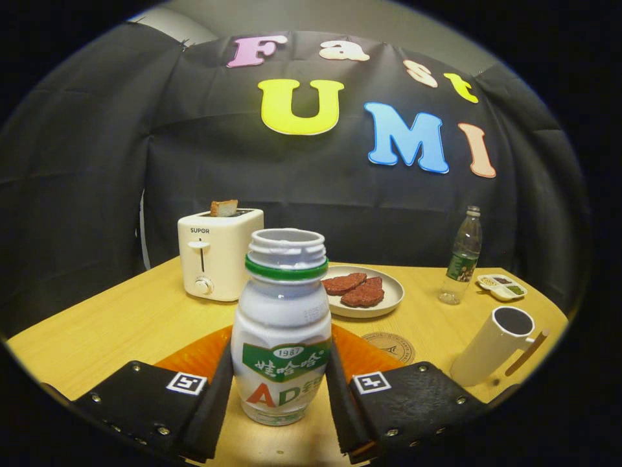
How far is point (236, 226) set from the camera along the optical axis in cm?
31.7

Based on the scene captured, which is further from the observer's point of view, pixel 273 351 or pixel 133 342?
pixel 133 342

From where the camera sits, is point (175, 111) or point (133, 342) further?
point (175, 111)

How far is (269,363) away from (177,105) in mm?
998

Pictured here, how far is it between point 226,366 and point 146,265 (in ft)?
2.845

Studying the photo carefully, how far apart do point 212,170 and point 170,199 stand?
0.688 ft

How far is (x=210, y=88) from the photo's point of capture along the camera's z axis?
0.588 m

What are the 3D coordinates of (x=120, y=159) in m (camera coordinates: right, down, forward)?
(-0.649, -0.313, 0.469)

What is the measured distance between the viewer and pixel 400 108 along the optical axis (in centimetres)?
63.4

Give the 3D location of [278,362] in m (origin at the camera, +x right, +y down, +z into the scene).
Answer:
(-0.014, 0.071, 0.084)

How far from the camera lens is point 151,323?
228 millimetres

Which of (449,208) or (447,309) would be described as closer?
(447,309)

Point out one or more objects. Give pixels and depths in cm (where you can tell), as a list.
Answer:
- cup [495, 347]
- table [123, 324]: 19.8 cm
- bottle [281, 324]: 8.6 cm

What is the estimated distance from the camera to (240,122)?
62.2 centimetres

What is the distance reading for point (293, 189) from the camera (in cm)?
66.7

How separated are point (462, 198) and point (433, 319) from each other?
646mm

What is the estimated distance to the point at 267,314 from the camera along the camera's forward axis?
0.087m

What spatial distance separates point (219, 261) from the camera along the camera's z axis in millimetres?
316
